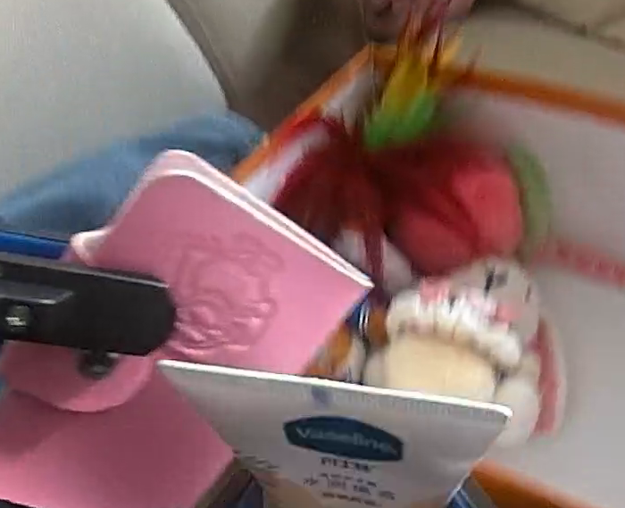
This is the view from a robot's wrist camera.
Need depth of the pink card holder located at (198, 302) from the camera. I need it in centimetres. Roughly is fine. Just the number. 17
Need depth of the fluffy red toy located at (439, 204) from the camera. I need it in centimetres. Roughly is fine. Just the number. 34
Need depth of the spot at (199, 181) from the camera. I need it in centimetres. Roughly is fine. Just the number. 16
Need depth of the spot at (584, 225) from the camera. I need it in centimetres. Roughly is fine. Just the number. 38
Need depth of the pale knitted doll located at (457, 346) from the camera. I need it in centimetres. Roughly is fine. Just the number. 28
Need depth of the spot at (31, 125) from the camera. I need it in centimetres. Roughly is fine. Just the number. 45
